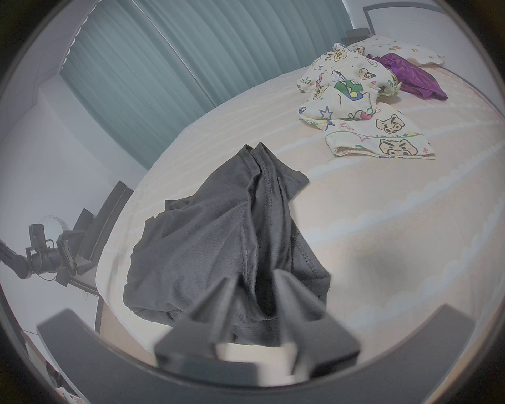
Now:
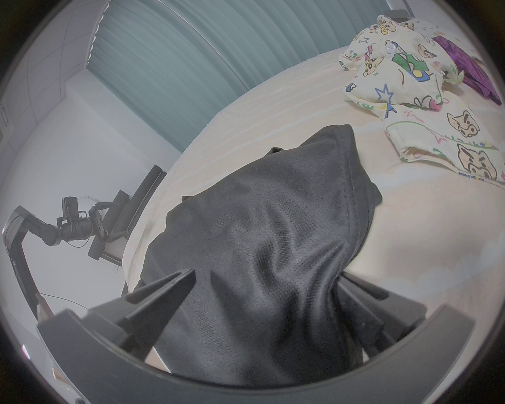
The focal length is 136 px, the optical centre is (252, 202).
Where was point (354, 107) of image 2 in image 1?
[305, 124]
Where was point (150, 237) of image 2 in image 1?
[130, 248]
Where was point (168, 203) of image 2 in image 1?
[144, 213]
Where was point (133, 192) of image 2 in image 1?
[97, 211]
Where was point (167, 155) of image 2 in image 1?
[132, 171]
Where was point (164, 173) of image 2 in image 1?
[129, 189]
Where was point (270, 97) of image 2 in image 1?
[238, 115]
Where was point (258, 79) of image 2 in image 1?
[225, 96]
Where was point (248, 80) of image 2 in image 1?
[215, 97]
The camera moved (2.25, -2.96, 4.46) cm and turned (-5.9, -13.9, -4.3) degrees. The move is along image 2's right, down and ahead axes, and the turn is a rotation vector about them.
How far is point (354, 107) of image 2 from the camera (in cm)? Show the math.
Same point in image 1: (305, 124)
Lens distortion: too large to triangulate
Estimated depth ≈ 13.5 cm
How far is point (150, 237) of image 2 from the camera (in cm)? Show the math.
Same point in image 1: (130, 248)
Lens distortion: too large to triangulate
Estimated depth ≈ 33.5 cm
